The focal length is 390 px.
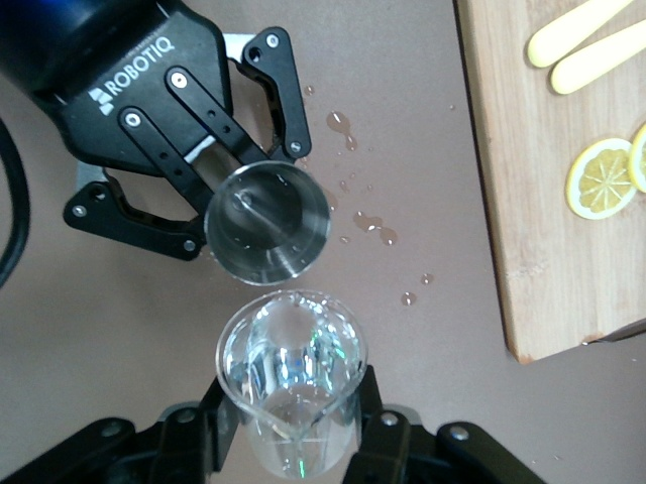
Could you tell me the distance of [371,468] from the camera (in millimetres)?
87

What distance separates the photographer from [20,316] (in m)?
0.280

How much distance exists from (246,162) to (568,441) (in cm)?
44.7

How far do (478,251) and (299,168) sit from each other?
22.1cm

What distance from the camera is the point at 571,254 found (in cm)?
30.3

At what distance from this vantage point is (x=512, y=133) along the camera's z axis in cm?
26.2

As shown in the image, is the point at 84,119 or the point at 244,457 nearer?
the point at 84,119

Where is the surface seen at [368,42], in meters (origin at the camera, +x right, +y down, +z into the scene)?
(0.027, -0.128, 0.246)

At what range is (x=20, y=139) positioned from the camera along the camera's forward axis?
0.787ft

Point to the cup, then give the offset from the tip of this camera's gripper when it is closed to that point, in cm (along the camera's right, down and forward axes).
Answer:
(267, 223), offset (-1.2, -6.8, -1.2)

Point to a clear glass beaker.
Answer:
(294, 368)

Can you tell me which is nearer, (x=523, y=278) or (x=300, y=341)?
(x=300, y=341)

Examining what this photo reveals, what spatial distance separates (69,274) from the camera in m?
0.274

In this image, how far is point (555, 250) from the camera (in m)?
0.300

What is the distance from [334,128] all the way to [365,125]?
0.071 ft

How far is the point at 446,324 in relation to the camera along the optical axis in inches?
13.08

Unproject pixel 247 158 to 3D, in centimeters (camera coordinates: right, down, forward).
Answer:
(-3.4, -3.7, 17.1)

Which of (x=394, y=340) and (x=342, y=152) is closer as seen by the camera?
(x=342, y=152)
